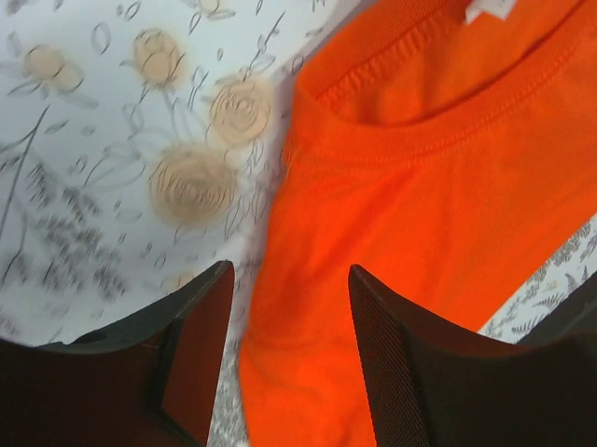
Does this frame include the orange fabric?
yes
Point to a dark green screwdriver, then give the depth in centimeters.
can't see any dark green screwdriver
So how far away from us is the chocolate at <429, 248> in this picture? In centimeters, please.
chocolate not found
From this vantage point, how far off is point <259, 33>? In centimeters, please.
around 15.2 cm
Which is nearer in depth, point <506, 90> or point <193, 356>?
point <193, 356>
